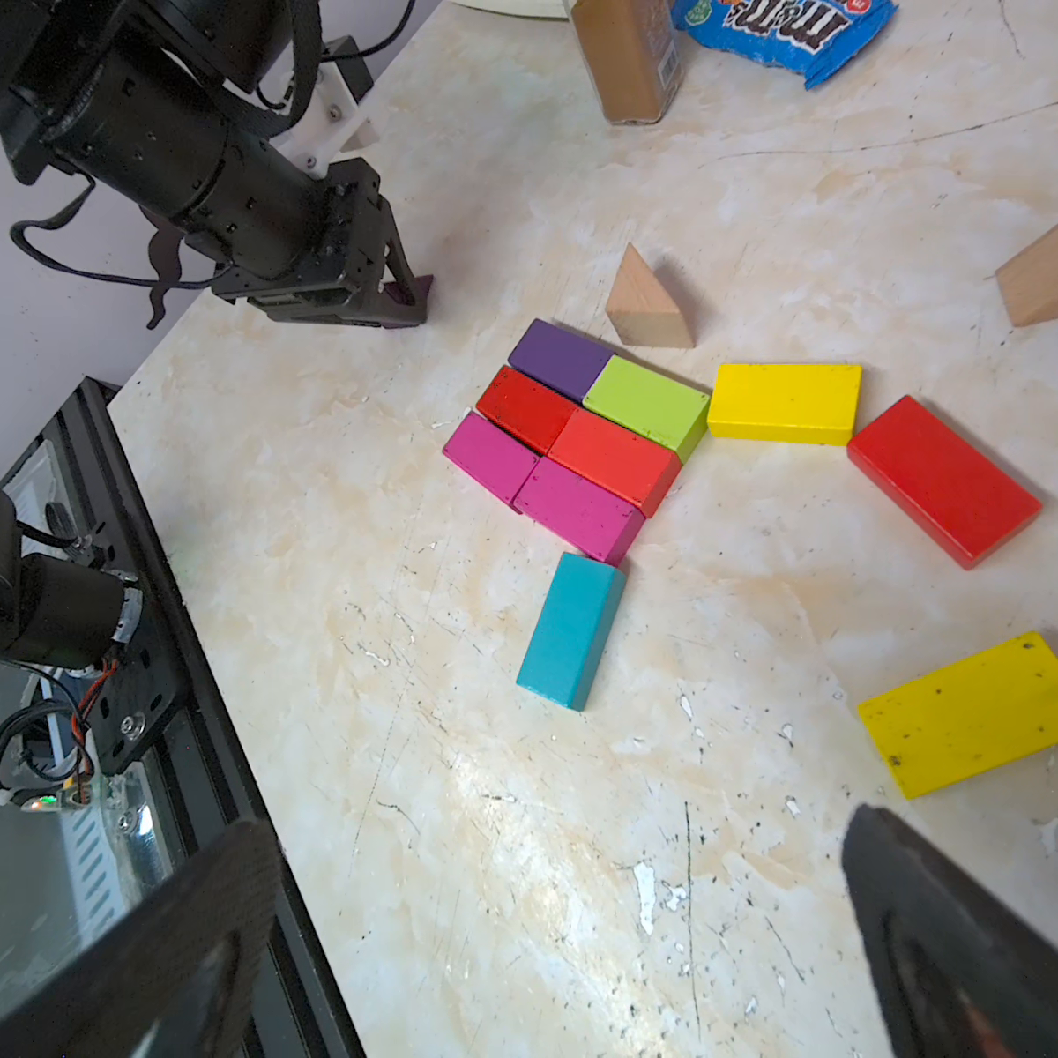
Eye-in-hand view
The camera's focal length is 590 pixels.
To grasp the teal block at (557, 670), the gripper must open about 3.2 centimeters.
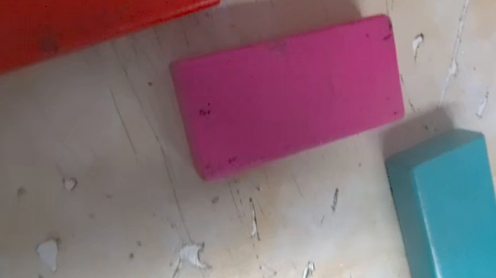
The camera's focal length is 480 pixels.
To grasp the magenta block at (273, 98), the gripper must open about 2.7 centimeters.
